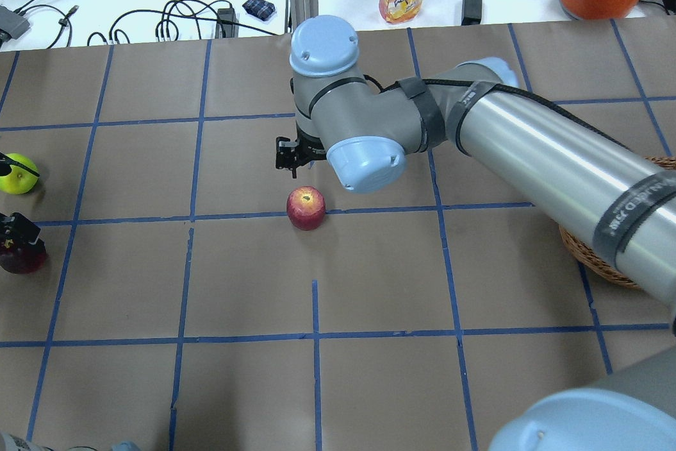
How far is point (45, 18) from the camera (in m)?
1.269
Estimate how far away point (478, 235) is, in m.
0.846
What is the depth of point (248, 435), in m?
0.724
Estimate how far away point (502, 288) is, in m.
0.802
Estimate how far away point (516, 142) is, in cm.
39.5
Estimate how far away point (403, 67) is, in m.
1.023
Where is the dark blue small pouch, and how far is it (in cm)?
(260, 9), 120.9 cm
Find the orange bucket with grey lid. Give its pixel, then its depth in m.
(592, 4), 1.096 m
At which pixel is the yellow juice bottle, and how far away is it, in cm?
(396, 6), 114.9 cm
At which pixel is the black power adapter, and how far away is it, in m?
(471, 8), 1.153 m
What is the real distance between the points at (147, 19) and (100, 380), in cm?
95.4
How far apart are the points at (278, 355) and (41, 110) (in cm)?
78.8
